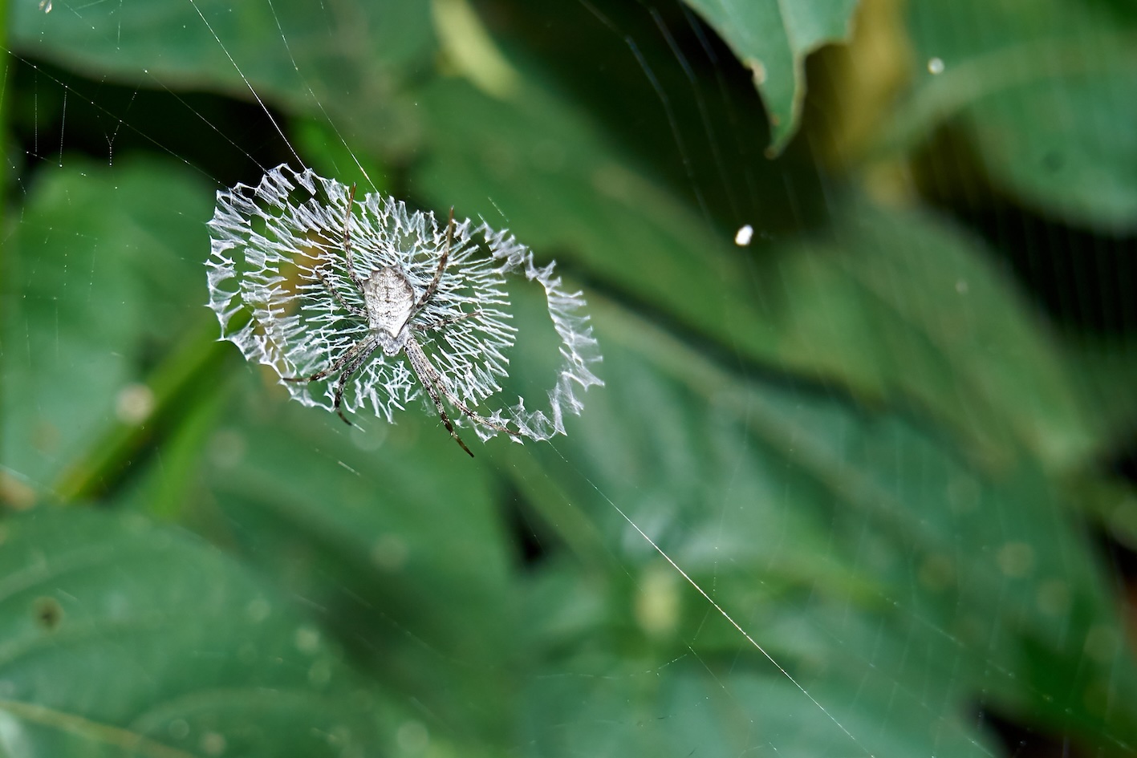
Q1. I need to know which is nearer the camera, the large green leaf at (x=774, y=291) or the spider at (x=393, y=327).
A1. the spider

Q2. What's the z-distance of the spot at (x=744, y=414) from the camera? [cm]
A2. 13.8 centimeters from the camera.

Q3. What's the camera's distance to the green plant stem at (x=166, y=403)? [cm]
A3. Looks like 10.6 centimeters.

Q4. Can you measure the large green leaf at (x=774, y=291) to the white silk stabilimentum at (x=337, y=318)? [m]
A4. Looks like 0.054 meters.

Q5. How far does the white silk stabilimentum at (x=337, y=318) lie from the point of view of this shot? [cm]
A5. It's roughly 10.5 centimeters from the lens.

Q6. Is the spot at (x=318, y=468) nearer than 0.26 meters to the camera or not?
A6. yes

